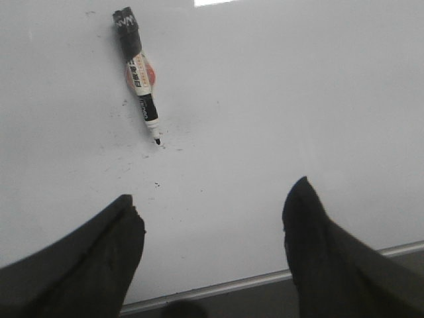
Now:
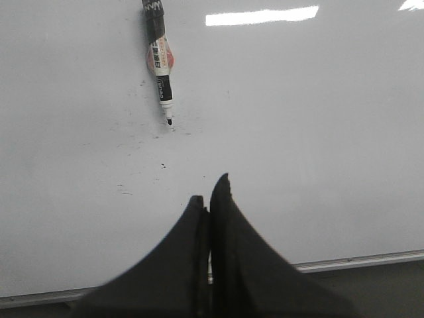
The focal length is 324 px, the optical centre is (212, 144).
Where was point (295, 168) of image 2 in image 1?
[295, 173]
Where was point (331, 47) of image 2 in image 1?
[324, 43]
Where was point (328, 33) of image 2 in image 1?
[320, 29]
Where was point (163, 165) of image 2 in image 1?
[157, 184]
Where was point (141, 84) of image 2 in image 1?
[123, 103]
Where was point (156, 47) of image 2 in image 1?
[133, 65]
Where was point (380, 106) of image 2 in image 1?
[381, 101]
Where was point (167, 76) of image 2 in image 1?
[150, 94]
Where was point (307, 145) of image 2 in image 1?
[307, 148]
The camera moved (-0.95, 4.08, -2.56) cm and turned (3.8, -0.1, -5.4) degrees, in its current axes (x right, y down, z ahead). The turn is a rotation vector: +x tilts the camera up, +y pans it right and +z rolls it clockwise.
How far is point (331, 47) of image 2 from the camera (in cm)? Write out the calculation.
Match in image 1: (324, 43)
Lens distortion: small
With the camera's turn undone = (324, 43) rotated by (-3.8, 0.1, 5.4) degrees = (331, 77)
Shift in y = 77 - 47 = 30 px
Pixels from centre = 77 - 144 = -67 px
Depth = (focal length × move down - pixels from centre × move ahead) / shift = (324 × 4.08 - (-67) × (-2.56)) / 30 = (1321.92 - 171.52) / 30 = 1150.4 / 30 = 38.3 cm
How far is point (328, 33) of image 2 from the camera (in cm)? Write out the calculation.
Match in image 1: (320, 29)
Lens distortion: small
With the camera's turn undone = (320, 29) rotated by (-3.8, 0.1, 5.4) degrees = (328, 63)
Shift in y = 63 - 33 = 30 px
Pixels from centre = 63 - 144 = -81 px
Depth = (focal length × move down - pixels from centre × move ahead) / shift = (324 × 4.08 - (-81) × (-2.56)) / 30 = (1321.92 - 207.36) / 30 = 1114.56 / 30 = 37.2 cm
